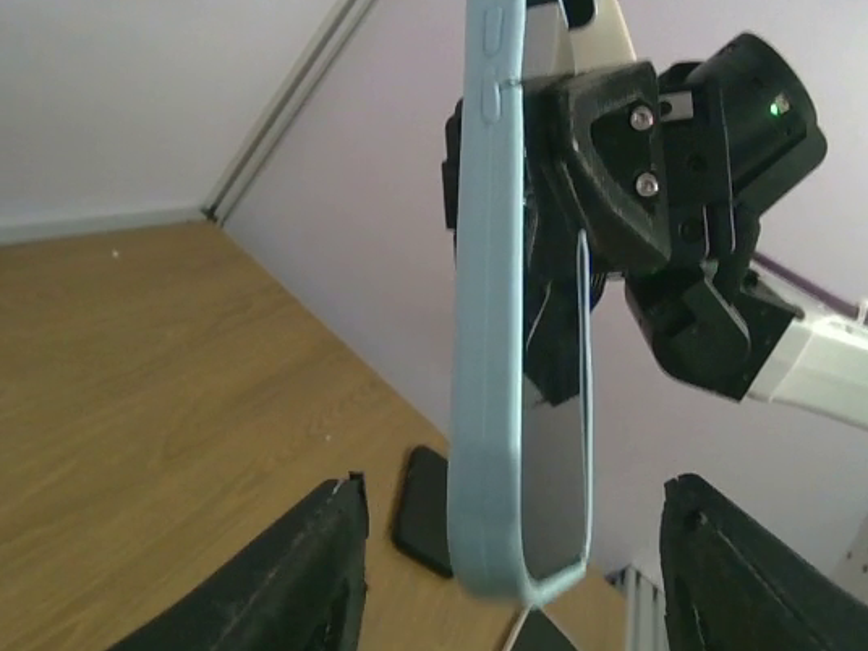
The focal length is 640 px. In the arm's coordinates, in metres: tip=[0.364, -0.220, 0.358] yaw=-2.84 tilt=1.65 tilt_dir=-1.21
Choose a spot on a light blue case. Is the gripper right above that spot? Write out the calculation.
Light blue case: pixel (496, 551)
Spot straight below the gripper: (502, 523)
Error right in the image ≈ 0.003 m
Error up in the image ≈ -0.001 m
Image right, in the arm's axes = (cos(yaw), sin(yaw)) = (cos(-2.84), sin(-2.84)) = (-0.955, -0.297)
Image up, in the arm's axes = (-sin(yaw), cos(yaw)) = (0.297, -0.955)
Move = error right × image right + error up × image up = 0.003 × (-0.955, -0.297) + (-0.001) × (0.297, -0.955) = (-0.003, 0.000) m
Goal = tip + move = (0.364, -0.220) + (-0.003, 0.000) = (0.361, -0.220) m
Length of the move = √((-0.003)² + 0.000²) = 0.003 m
Lined up (within 0.02 m)? 0.003 < 0.02, so yes
